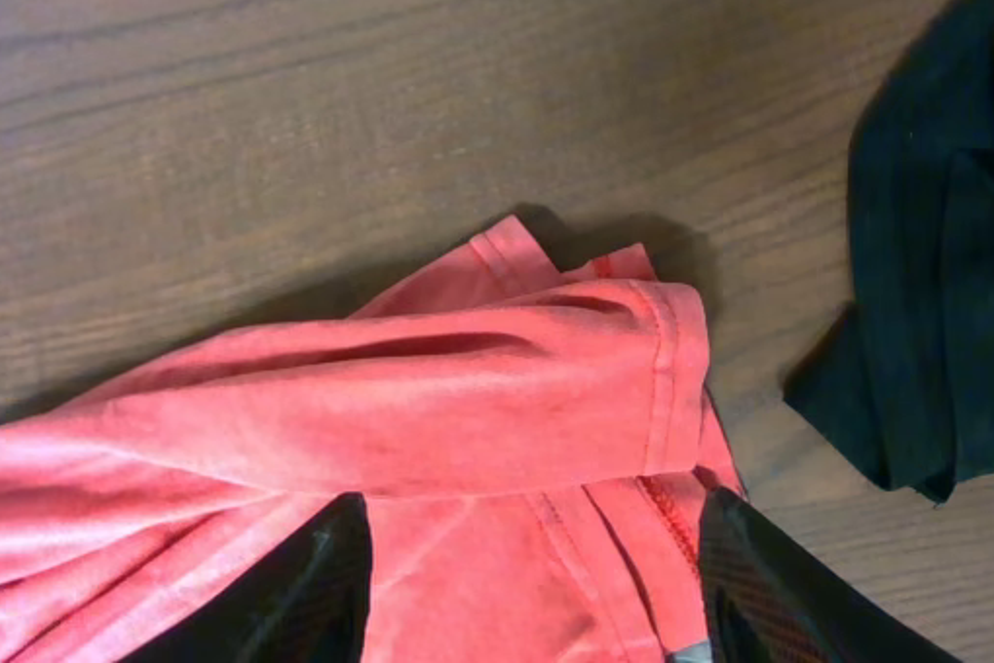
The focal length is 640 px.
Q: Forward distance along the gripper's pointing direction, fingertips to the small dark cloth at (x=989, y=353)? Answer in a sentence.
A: Along the tool axis, the small dark cloth at (x=989, y=353) sits beyond the tool tip by 9.5 cm.
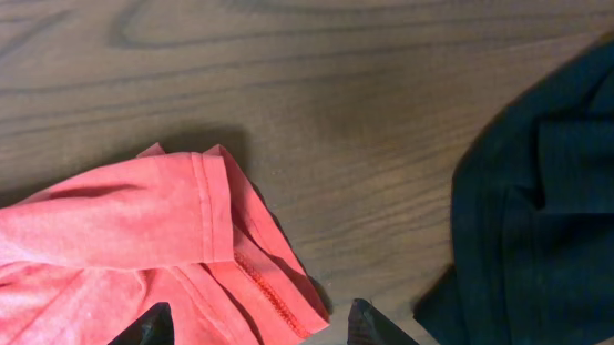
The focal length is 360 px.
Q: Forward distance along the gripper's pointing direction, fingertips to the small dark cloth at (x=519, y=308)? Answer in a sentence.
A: Along the tool axis, the small dark cloth at (x=519, y=308) sits beyond the tool tip by 8.0 cm.
